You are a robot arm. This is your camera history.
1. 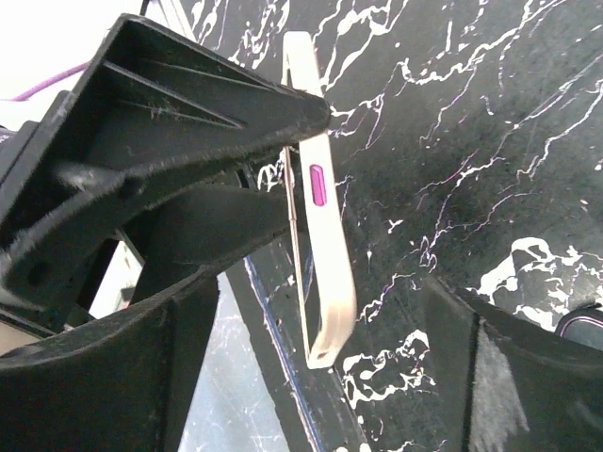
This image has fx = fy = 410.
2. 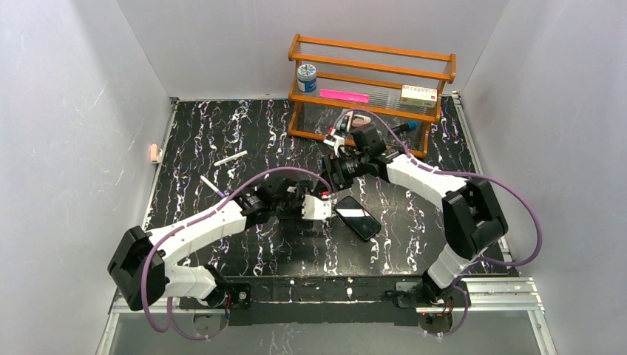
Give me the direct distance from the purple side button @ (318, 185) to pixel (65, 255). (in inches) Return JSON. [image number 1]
{"estimate_in": 3.2}
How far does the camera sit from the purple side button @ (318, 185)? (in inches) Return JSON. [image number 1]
{"estimate_in": 5.8}
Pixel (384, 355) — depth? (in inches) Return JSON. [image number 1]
{"estimate_in": 12.1}
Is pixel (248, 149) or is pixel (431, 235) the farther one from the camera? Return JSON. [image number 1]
{"estimate": "pixel (431, 235)"}
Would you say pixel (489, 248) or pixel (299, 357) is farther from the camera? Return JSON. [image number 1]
{"estimate": "pixel (299, 357)"}
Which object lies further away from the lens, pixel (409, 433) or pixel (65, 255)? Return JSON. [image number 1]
{"estimate": "pixel (409, 433)"}
